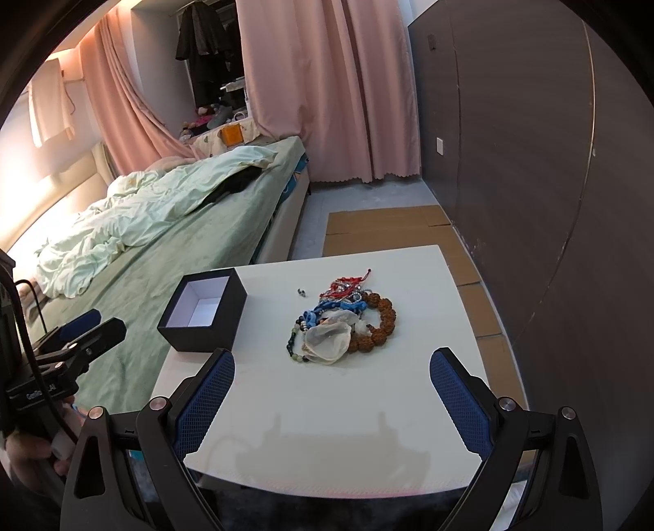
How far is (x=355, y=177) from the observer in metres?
1.636

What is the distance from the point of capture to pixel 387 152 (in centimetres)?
146.3

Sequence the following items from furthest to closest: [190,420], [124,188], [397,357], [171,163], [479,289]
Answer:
[171,163], [124,188], [479,289], [397,357], [190,420]

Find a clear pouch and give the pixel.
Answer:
(329, 341)

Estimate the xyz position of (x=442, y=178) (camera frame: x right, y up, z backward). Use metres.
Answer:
(0.608, 0.561, -1.201)

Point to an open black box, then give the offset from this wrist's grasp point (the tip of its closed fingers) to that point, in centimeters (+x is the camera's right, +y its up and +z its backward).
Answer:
(202,313), offset (-21.0, -1.5, -24.4)

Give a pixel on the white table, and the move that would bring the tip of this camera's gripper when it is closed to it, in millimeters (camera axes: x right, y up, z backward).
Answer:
[327,409], offset (-5, -97, -110)

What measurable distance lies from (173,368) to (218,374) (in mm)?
294

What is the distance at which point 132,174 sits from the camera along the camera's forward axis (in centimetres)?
107.7

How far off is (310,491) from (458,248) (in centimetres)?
109.1

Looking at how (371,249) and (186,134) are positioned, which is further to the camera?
(186,134)

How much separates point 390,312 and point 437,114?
1250mm

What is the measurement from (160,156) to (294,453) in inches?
86.28

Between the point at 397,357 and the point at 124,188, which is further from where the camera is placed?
the point at 124,188

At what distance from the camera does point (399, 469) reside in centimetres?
17.8

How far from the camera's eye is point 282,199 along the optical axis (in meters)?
1.039

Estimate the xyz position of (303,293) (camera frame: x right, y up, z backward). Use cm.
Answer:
(-3.9, -1.8, -36.5)

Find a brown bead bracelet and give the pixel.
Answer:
(385, 324)

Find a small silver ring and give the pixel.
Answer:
(301, 291)

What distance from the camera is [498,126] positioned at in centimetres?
54.3

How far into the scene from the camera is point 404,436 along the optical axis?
20.3cm

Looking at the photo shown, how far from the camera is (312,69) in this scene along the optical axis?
3.624 ft
